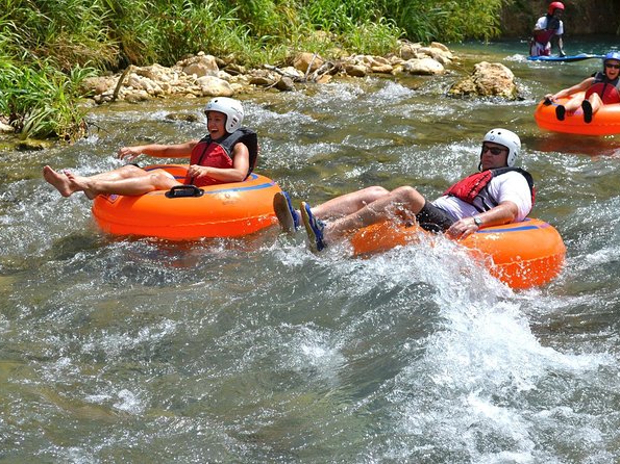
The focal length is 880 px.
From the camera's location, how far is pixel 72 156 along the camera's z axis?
8.56m

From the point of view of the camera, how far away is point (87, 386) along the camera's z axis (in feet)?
13.6

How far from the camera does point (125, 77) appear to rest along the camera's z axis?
1165 centimetres

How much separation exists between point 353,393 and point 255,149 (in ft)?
10.2

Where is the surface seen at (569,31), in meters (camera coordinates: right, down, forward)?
(6.64, -5.13, 22.45)

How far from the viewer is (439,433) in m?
3.73

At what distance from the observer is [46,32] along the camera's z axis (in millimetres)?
11189

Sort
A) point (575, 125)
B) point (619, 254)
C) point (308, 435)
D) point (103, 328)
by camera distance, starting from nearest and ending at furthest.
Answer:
point (308, 435) < point (103, 328) < point (619, 254) < point (575, 125)

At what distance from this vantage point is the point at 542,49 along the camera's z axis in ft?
51.6

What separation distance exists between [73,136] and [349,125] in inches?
121

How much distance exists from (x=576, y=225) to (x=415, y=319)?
2.38 metres

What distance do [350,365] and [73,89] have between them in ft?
21.6

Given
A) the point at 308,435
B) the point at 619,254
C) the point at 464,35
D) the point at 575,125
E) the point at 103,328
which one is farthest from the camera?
the point at 464,35

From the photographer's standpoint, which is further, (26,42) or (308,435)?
(26,42)

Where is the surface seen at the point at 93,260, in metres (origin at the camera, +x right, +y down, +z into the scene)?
(-1.44, 0.19, 5.86)

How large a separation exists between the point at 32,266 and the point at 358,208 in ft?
7.13

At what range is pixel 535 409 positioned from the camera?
392cm

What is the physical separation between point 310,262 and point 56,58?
21.8ft

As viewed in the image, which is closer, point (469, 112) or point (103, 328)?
point (103, 328)

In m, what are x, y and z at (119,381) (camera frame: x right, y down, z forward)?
(-0.91, 0.71, 4.22)

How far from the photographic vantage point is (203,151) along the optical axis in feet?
22.0

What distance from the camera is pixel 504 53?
1740 centimetres

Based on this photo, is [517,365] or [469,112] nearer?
[517,365]
